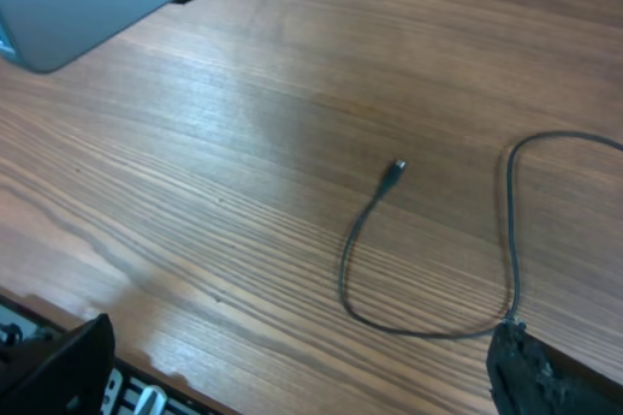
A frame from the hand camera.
Find the left/right offset of the phone relative to the tips of the gripper. In mm, please. Answer in JSON. Count left as positive. Answer: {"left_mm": 62}
Find the gripper-frame vertical offset from the pointing axis to the phone. In mm, please. Answer in JSON. Positive means up. Answer: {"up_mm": 71}
How far ahead, along the approach direction, is the phone from the gripper fingers (mm)? Answer in JSON. Answer: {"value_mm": 32}
